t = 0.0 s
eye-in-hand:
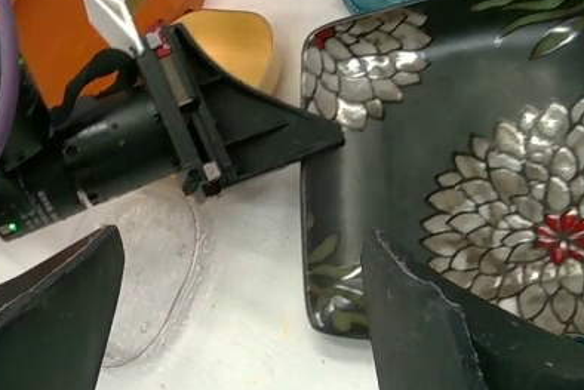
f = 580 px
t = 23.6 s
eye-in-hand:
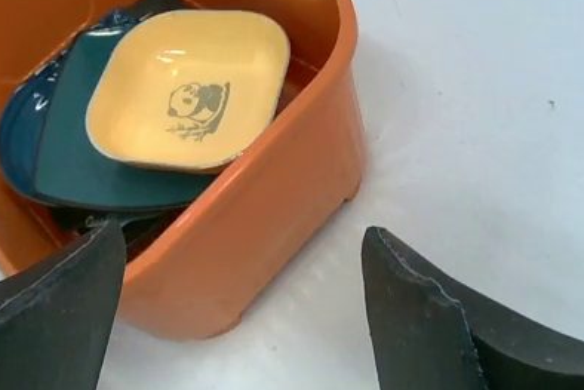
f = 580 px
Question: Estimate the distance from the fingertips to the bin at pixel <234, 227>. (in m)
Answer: 0.20

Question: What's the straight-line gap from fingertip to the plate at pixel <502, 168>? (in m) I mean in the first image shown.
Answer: 0.22

